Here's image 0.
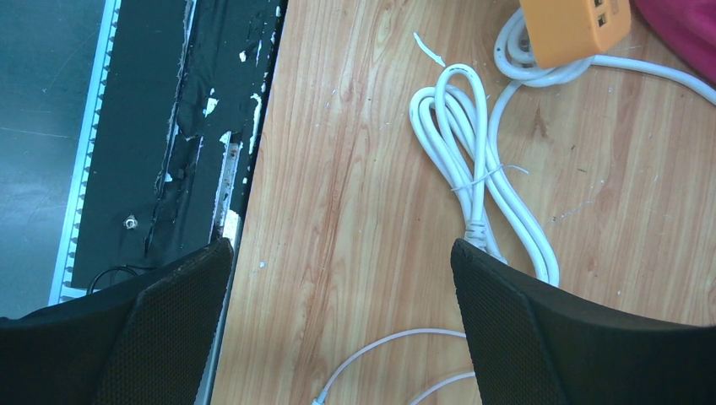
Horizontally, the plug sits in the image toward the right.
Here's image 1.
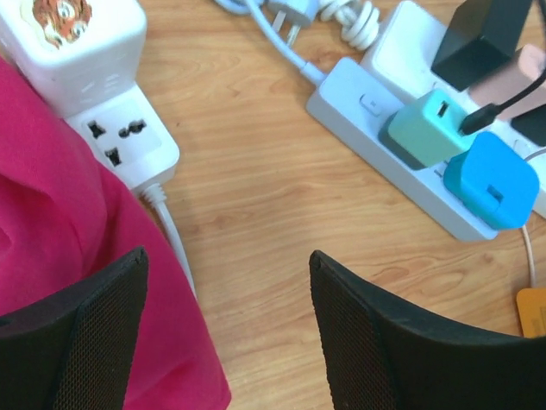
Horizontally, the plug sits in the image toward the right.
